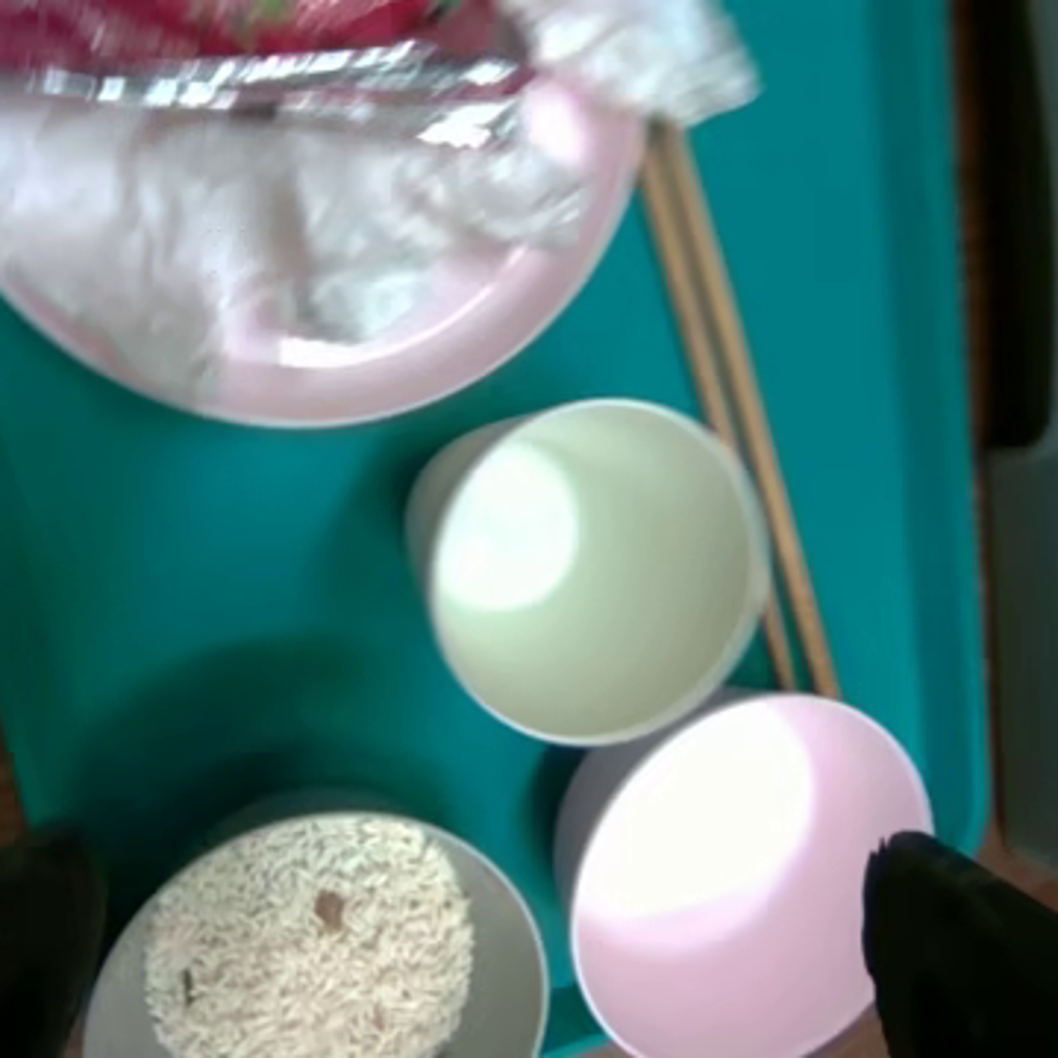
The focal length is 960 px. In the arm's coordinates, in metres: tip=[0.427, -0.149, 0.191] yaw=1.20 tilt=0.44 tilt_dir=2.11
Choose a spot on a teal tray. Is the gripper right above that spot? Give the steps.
Teal tray: pixel (221, 674)
Spot straight below the gripper: (297, 576)
Gap right in the image ≈ -0.021 m
Gap up in the image ≈ -0.029 m
Image right, in the arm's axes = (cos(yaw), sin(yaw)) = (cos(1.20), sin(1.20)) = (0.362, 0.932)
Image up, in the arm's axes = (-sin(yaw), cos(yaw)) = (-0.932, 0.362)
Move = gap right × image right + gap up × image up = -0.021 × (0.362, 0.932) + (-0.029) × (-0.932, 0.362) = (0.019, -0.030) m
Target = tip + move = (0.427, -0.149) + (0.019, -0.030) = (0.446, -0.179) m
Length of the move = √(0.019² + (-0.030)²) = 0.036 m
Lined up (within 0.02 m)? 0.036 ≥ 0.02, so no
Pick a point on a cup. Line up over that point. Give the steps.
Cup: pixel (586, 524)
Spot straight below the gripper: (297, 576)
Gap right in the image ≈ 0.082 m
Gap up in the image ≈ 0.016 m
Image right, in the arm's axes = (cos(yaw), sin(yaw)) = (cos(1.20), sin(1.20)) = (0.362, 0.932)
Image up, in the arm's axes = (-sin(yaw), cos(yaw)) = (-0.932, 0.362)
Move = gap right × image right + gap up × image up = 0.082 × (0.362, 0.932) + 0.016 × (-0.932, 0.362) = (0.015, 0.082) m
Target = tip + move = (0.427, -0.149) + (0.015, 0.082) = (0.442, -0.067) m
Length of the move = √(0.015² + 0.082²) = 0.083 m
Lined up already (within 0.02 m)? 0.083 ≥ 0.02, so no
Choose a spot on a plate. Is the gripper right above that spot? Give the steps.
Plate: pixel (292, 383)
Spot straight below the gripper: (297, 576)
Gap right in the image ≈ -0.002 m
Gap up in the image ≈ 0.055 m
Image right, in the arm's axes = (cos(yaw), sin(yaw)) = (cos(1.20), sin(1.20)) = (0.362, 0.932)
Image up, in the arm's axes = (-sin(yaw), cos(yaw)) = (-0.932, 0.362)
Move = gap right × image right + gap up × image up = -0.002 × (0.362, 0.932) + 0.055 × (-0.932, 0.362) = (-0.052, 0.018) m
Target = tip + move = (0.427, -0.149) + (-0.052, 0.018) = (0.375, -0.131) m
Length of the move = √((-0.052)² + 0.018²) = 0.055 m
Lined up (within 0.02 m)? 0.055 ≥ 0.02, so no
